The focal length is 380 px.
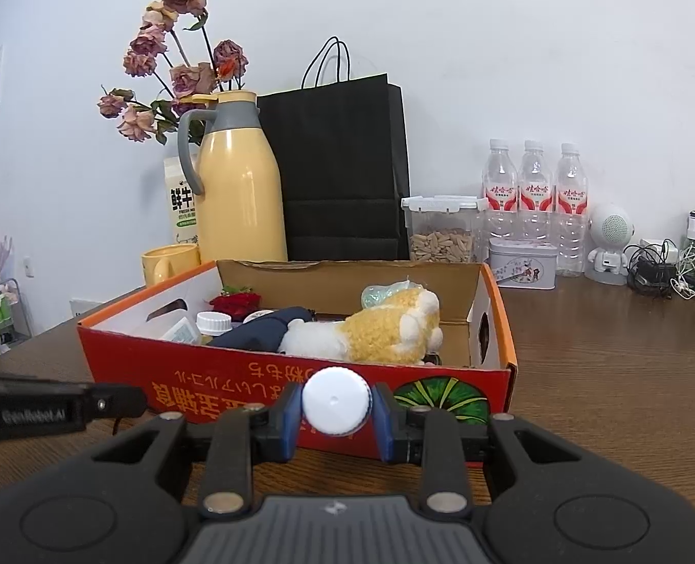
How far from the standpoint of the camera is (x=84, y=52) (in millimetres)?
853

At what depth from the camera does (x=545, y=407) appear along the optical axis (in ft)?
0.822

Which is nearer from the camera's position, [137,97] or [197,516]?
[197,516]

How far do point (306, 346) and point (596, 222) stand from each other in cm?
54.3

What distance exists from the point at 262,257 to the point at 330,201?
153mm

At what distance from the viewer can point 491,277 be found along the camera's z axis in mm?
328

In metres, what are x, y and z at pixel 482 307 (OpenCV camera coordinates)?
(0.125, 0.023, 0.338)

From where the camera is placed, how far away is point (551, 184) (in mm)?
566

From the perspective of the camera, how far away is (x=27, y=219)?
3.844 feet

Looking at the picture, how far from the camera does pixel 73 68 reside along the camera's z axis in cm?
88.7

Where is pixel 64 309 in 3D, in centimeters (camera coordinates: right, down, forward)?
(-112.8, 9.3, 120.7)

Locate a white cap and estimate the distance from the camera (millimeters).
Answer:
(335, 409), 127 millimeters

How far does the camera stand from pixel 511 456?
0.068m

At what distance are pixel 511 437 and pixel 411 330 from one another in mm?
167

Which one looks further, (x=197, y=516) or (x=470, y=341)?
(x=470, y=341)

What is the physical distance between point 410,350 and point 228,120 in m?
0.450

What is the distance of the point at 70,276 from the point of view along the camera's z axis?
3.714 feet

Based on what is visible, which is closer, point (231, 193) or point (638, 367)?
point (638, 367)
